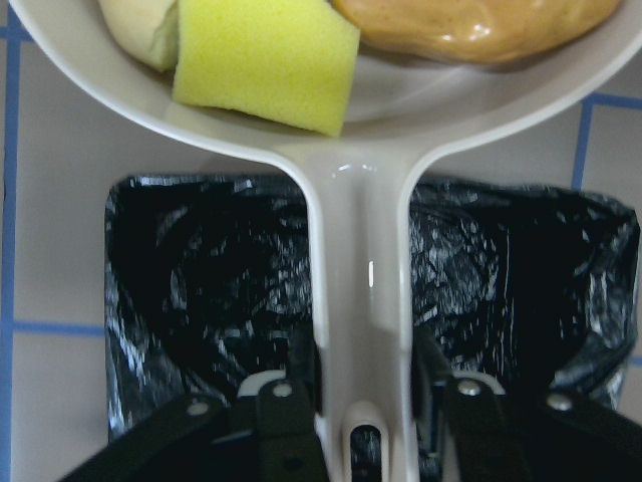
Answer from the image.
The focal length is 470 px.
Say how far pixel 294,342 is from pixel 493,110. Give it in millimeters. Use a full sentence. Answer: From pixel 294,342 to pixel 493,110 it is 104 millimeters.
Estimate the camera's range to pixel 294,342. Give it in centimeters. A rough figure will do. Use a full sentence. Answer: The z-distance from the camera to pixel 294,342 is 15 centimeters.
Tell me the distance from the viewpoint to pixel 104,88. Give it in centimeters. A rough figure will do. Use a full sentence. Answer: In this image, the depth of pixel 104,88 is roughly 15 centimeters.
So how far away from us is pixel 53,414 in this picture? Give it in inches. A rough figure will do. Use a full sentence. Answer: Pixel 53,414 sits 14 inches from the camera.
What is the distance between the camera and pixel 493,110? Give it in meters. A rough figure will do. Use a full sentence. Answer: Looking through the camera, pixel 493,110 is about 0.16 meters away.
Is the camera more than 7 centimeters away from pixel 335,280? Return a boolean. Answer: True
